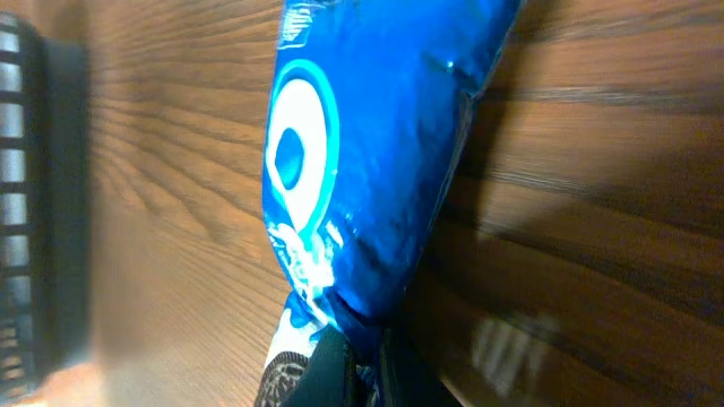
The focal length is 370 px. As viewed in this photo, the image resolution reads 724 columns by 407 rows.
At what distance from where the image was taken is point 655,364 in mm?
62

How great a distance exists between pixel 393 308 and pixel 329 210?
2.6cm

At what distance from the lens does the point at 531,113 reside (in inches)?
2.90

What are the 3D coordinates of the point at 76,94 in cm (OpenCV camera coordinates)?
(-25.0, -9.5, 32.1)

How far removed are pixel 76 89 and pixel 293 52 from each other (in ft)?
1.122

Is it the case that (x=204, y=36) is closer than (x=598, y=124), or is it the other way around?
(x=598, y=124)

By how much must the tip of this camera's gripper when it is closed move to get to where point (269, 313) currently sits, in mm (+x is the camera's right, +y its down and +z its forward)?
(-34, 9, 47)

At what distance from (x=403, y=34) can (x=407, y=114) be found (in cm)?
1.4

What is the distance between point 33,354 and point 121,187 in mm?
203

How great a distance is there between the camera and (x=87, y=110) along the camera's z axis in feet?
1.083

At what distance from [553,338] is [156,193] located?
0.221 meters

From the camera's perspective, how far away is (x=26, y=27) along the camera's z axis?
300mm

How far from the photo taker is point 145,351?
25.2cm

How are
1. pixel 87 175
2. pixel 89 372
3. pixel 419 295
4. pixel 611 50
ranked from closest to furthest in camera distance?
1. pixel 611 50
2. pixel 419 295
3. pixel 87 175
4. pixel 89 372

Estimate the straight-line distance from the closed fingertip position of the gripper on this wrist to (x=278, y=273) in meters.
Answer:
0.052

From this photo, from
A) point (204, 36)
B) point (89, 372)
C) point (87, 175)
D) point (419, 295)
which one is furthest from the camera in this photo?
point (89, 372)

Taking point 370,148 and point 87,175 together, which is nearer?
point 370,148

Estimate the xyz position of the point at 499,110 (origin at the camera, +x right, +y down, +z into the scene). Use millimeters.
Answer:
(30, -20, 78)

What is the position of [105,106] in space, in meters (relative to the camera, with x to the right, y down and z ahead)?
(-0.202, -0.076, 0.290)

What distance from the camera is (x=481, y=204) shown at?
3.22 inches

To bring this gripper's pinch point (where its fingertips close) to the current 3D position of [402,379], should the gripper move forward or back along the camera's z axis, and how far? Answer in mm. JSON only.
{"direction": "back", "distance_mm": 35}

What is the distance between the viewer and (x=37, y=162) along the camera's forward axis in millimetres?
307

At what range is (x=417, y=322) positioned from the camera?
95 millimetres

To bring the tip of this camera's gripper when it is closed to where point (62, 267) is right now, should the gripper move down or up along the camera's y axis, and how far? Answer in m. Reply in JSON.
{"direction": "down", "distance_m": 0.026}

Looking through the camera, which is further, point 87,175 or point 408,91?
point 87,175

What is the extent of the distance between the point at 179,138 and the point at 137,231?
95 millimetres

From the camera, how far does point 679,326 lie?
0.195ft
